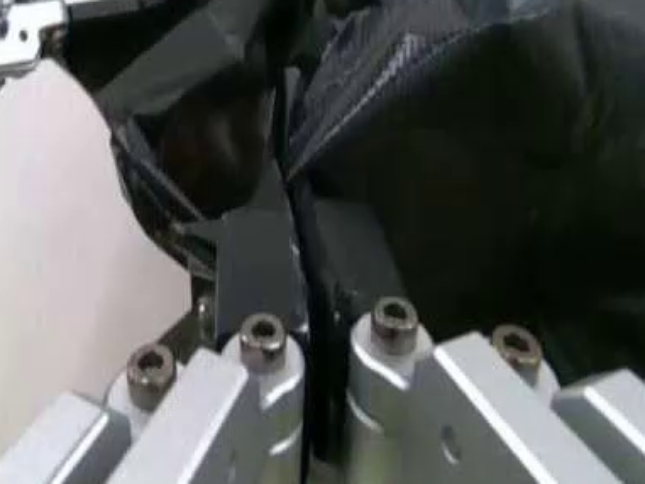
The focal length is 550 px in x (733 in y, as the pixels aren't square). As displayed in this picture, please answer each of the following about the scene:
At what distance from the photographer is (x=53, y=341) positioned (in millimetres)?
438

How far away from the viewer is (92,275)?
0.420 metres

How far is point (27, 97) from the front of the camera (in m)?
0.401

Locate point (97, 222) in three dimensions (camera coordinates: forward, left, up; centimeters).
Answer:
(41.1, 17.7, 1.1)

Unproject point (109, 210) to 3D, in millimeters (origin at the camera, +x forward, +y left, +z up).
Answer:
(408, 166, 18)

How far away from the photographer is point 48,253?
42.3 centimetres

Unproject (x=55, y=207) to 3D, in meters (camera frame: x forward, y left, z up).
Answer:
(0.415, 0.215, 0.020)

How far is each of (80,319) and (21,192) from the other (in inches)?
3.65

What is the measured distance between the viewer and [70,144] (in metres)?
0.402

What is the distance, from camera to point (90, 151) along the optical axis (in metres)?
0.400

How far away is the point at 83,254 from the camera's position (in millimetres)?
418

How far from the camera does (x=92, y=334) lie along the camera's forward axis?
1.408 feet

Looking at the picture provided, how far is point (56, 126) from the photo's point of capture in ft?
1.316
